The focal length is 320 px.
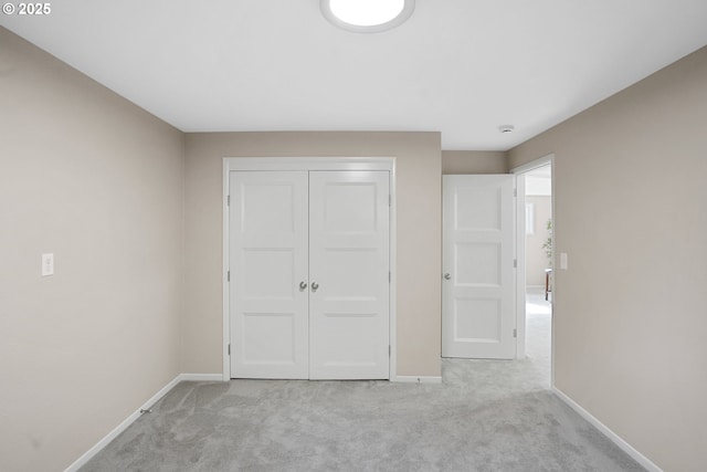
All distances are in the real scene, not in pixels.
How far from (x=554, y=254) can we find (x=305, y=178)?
2353 millimetres

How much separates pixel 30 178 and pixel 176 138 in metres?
1.43

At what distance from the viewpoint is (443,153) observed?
3.79m

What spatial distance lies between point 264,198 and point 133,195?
3.38 feet

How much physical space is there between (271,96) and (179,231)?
1.61 metres

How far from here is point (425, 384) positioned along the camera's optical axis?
299 centimetres

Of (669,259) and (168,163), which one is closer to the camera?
(669,259)

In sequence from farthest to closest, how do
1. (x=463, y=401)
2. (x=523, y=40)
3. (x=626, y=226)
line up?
(x=463, y=401)
(x=626, y=226)
(x=523, y=40)

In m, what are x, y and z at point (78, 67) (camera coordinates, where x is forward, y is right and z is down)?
(1.87, -1.59, -0.97)

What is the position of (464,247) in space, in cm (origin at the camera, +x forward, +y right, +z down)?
(360, 123, 12)

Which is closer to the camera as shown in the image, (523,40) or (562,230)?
(523,40)

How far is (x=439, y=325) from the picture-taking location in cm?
299

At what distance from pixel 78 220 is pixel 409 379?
9.23ft

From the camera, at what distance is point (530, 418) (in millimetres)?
2455

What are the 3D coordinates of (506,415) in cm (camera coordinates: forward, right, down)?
(250, 118, 138)

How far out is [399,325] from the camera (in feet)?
9.94

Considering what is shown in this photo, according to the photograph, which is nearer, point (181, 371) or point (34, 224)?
point (34, 224)

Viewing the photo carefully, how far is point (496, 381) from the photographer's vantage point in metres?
3.05

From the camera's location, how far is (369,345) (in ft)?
10.1

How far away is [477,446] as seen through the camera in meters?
2.14

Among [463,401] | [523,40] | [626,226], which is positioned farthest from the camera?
[463,401]

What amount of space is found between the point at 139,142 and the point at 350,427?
2653 mm

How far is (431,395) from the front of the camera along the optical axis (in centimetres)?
279
